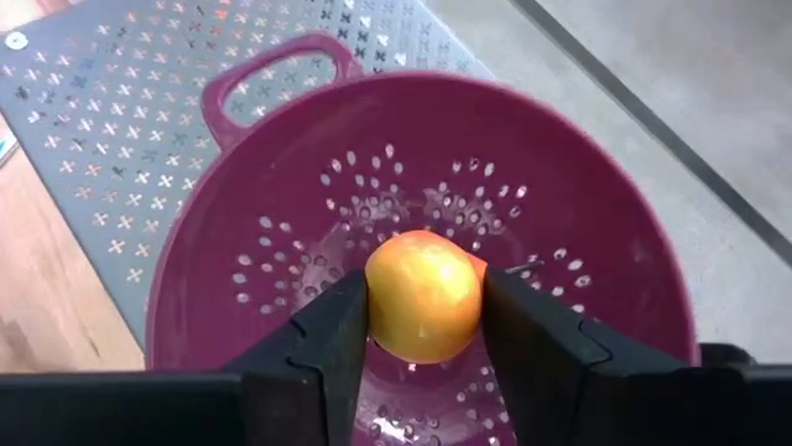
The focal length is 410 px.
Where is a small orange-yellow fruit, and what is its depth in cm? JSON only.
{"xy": [422, 278], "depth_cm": 9.4}
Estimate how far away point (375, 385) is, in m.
0.156
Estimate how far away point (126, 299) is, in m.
0.171
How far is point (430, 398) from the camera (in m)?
0.157
